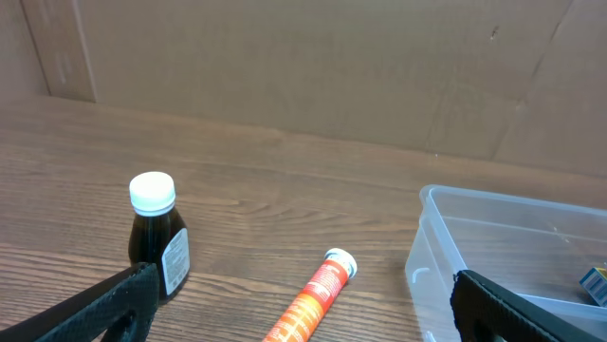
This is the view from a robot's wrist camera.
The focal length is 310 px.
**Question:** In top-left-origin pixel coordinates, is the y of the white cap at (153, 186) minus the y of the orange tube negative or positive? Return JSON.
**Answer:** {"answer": "negative"}

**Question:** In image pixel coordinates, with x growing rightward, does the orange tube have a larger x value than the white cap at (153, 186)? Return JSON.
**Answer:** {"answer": "yes"}

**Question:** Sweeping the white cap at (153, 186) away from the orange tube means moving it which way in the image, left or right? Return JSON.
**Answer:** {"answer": "left"}

